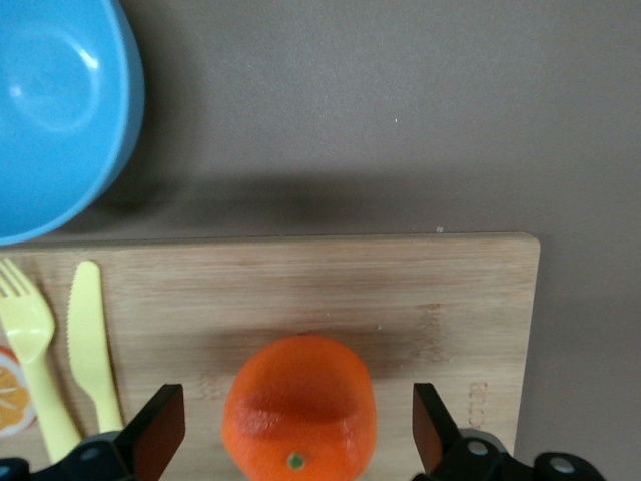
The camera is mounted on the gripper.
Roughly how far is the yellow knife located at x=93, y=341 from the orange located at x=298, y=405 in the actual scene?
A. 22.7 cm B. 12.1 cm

B. 12.1 cm

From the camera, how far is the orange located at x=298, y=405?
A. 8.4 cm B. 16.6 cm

B. 16.6 cm

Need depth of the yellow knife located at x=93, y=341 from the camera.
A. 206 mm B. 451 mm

A. 206 mm

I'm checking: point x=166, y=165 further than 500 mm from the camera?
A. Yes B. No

B. No

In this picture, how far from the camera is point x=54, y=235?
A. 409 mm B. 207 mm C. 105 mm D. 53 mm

B. 207 mm

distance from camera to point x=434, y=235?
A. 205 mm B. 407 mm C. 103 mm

A. 205 mm

